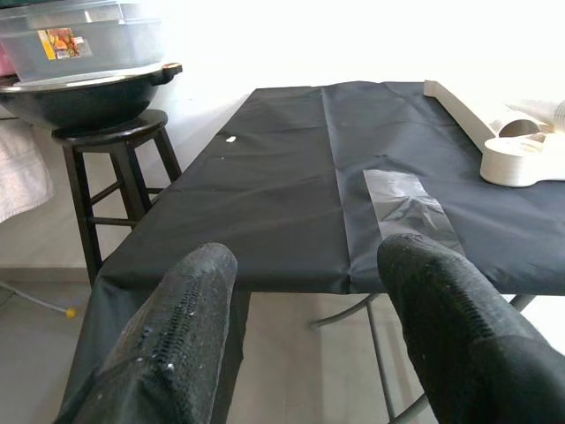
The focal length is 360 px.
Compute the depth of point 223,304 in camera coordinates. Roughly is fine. Approximately 8 cm.
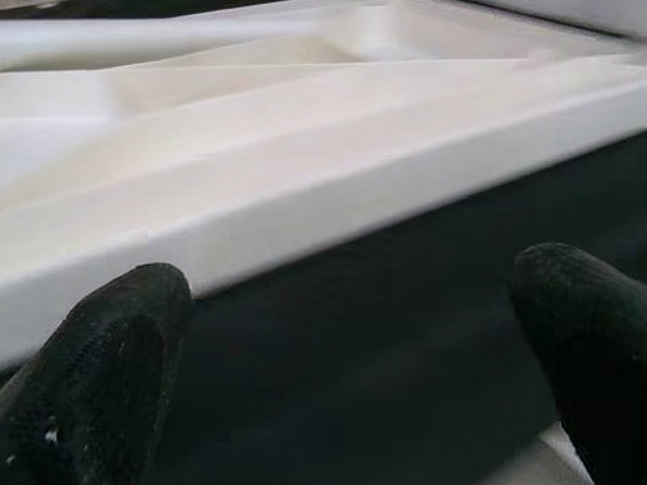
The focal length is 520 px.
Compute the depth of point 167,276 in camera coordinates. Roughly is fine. Approximately 9 cm.
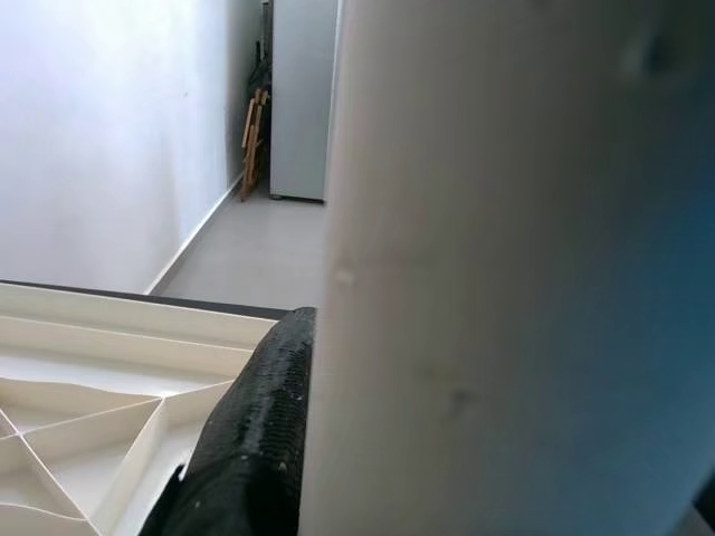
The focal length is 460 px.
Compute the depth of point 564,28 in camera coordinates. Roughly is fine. Approximately 5 cm.
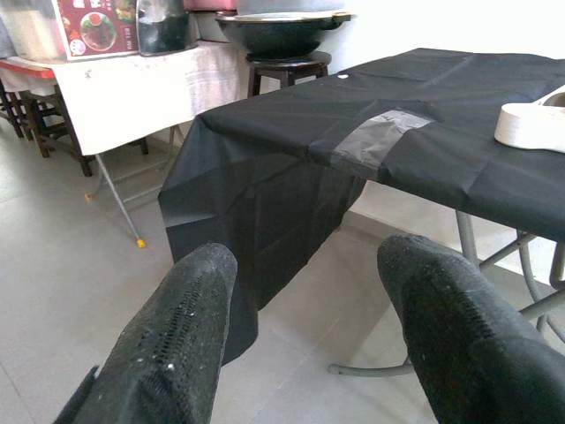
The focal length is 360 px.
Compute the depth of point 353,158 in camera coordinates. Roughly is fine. Approximately 39 cm.
